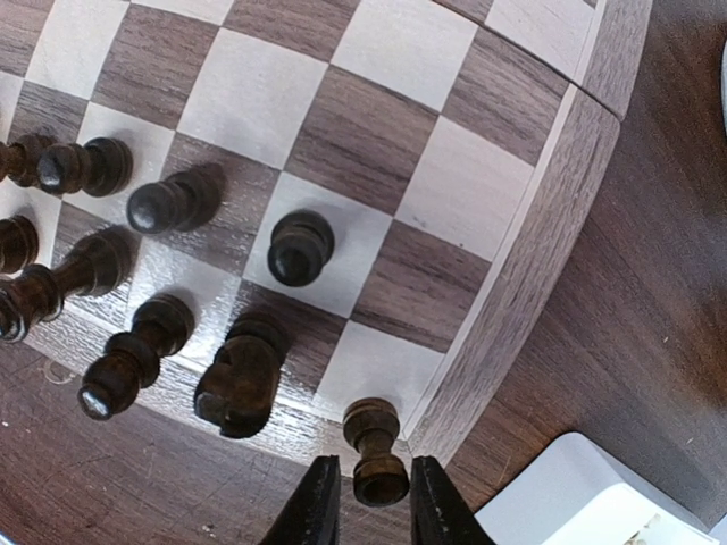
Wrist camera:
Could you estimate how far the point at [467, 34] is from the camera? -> 8.6 cm
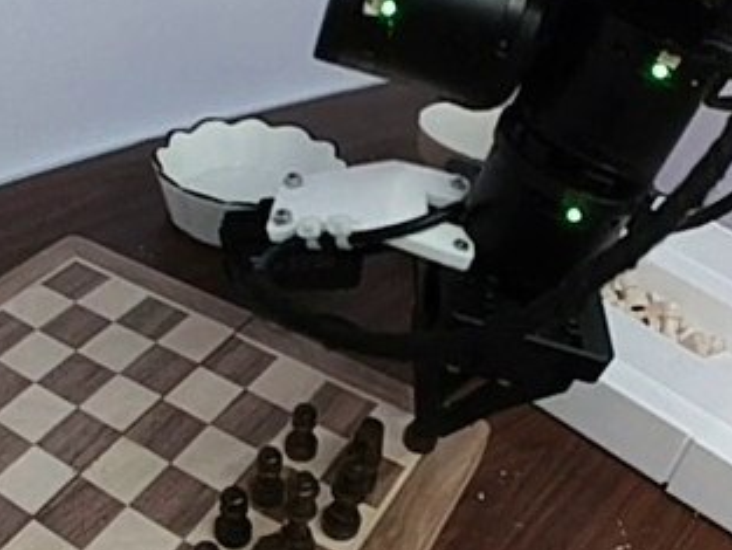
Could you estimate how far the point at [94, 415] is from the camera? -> 35.5 cm
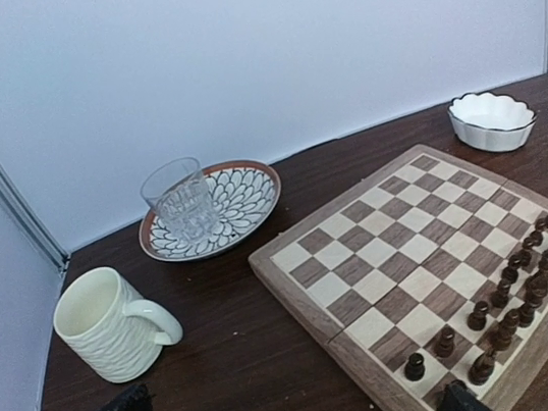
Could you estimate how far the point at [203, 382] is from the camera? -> 28.9 cm
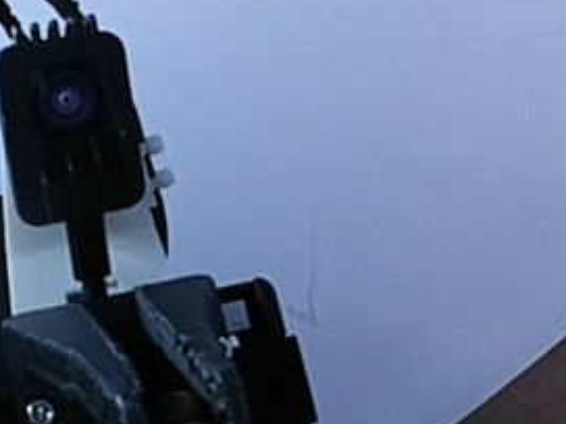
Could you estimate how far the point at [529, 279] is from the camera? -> 69.1 cm
